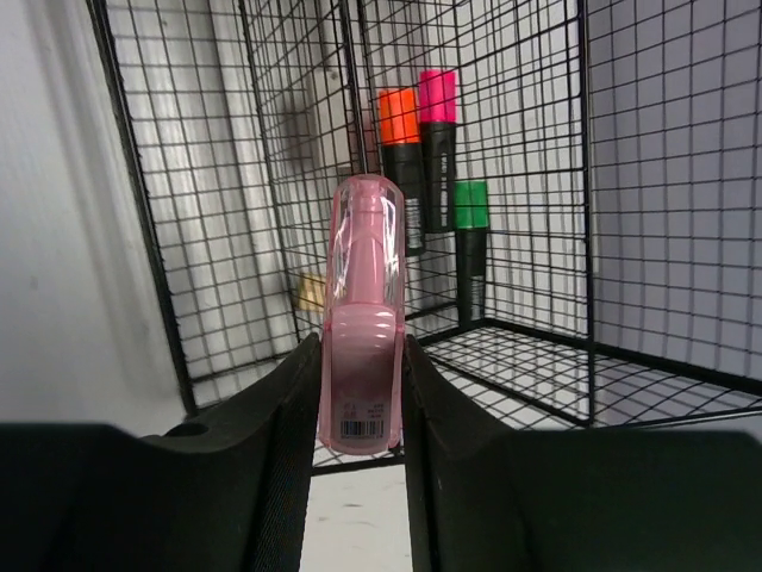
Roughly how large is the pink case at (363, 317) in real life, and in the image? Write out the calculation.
Real size ~ 8.1 cm
Endpoints: (358, 454), (369, 176)
Size in the image = sqrt((369 - 358)**2 + (454 - 176)**2) = 278 px
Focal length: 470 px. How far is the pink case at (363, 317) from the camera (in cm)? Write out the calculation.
Distance = focal length * real size / size in the image = 470 * 8.1 / 278 = 13.7 cm
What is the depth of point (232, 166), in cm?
29.3
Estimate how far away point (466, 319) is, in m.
0.34
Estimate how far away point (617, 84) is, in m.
0.42
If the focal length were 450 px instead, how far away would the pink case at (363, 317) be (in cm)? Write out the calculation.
Distance = focal length * real size / size in the image = 450 * 8.1 / 278 = 13.1 cm
